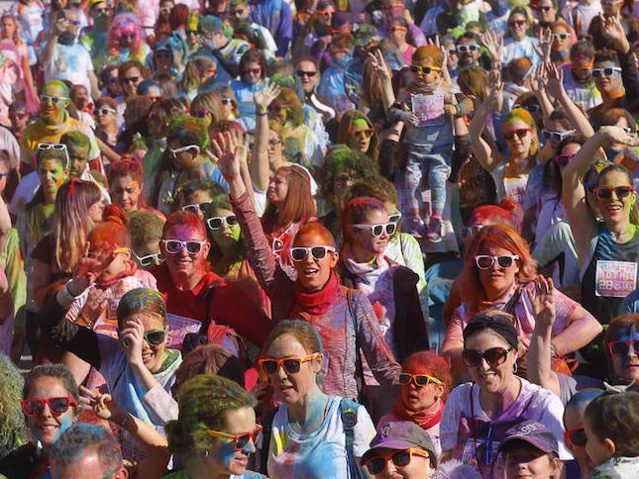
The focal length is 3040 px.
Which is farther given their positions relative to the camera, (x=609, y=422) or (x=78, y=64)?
(x=78, y=64)

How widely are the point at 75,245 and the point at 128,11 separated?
19288 millimetres

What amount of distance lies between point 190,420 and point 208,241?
509cm

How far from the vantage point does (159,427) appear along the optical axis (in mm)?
12707

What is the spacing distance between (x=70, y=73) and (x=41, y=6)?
939 centimetres

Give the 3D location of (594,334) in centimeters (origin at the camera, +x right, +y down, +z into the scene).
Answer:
(128, 44, 1417)

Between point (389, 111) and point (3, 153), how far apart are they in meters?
2.96

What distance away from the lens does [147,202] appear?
70.4ft

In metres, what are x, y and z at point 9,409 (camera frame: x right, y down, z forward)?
(-1.17, 0.64, 11.47)

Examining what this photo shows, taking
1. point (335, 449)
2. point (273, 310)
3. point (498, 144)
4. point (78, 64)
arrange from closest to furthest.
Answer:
1. point (335, 449)
2. point (273, 310)
3. point (498, 144)
4. point (78, 64)

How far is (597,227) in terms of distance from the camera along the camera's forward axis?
16.5 meters

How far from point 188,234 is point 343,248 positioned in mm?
1063

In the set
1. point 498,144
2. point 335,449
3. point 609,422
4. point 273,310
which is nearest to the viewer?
point 609,422

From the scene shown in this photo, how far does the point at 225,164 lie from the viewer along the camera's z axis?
15.2 metres

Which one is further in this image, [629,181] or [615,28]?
[615,28]

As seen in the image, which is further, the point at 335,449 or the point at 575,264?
the point at 575,264

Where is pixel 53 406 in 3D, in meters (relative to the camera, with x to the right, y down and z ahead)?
(-1.01, 0.63, 11.50)

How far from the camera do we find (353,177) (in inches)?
753

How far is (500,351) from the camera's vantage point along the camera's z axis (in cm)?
1190

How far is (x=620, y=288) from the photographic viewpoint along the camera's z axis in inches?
623

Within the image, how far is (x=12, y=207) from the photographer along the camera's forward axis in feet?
68.7

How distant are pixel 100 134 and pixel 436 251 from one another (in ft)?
16.8

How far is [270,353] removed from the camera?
40.0 ft
